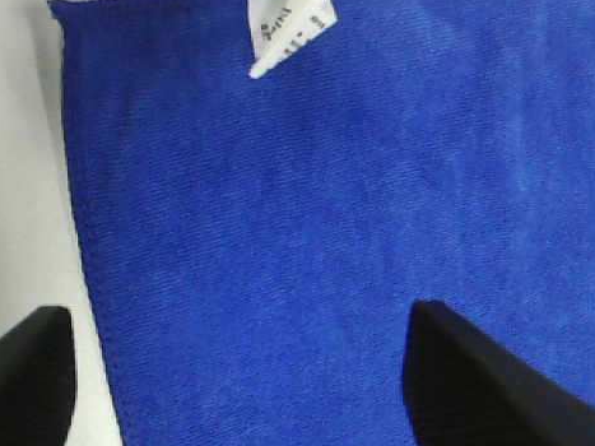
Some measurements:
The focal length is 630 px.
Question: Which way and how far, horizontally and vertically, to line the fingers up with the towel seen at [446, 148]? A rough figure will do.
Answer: Right 7 cm; up 1 cm

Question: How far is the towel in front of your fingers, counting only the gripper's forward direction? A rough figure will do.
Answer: 10 cm

